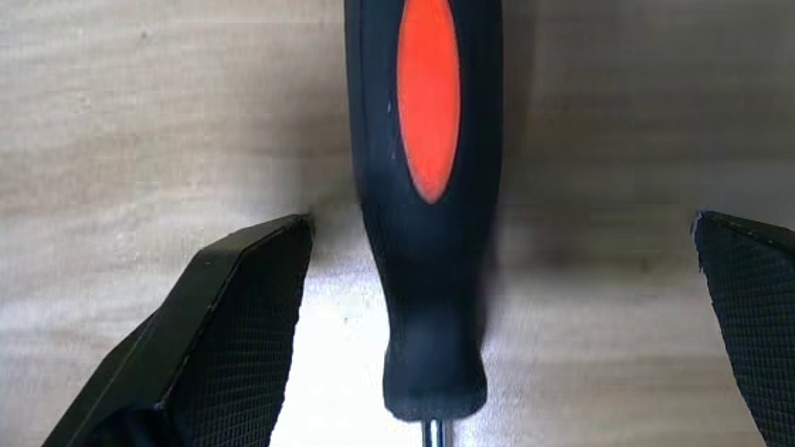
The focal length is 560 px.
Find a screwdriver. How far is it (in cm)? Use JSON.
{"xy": [421, 168], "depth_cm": 8.6}
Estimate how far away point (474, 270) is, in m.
0.095
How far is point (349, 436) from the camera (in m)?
0.115
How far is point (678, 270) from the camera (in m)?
0.110
